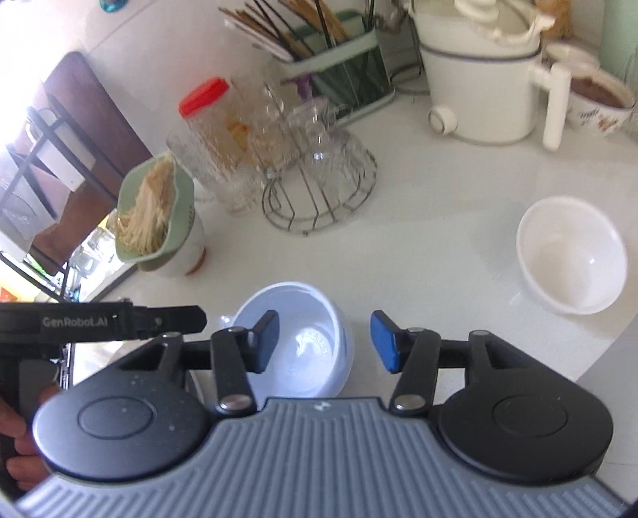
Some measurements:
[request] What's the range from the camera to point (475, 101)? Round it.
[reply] 29 cm
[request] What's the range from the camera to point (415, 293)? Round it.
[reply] 27 cm
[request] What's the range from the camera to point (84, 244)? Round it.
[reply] 45 cm
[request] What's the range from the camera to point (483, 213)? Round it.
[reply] 29 cm
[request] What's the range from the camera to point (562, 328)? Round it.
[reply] 19 cm
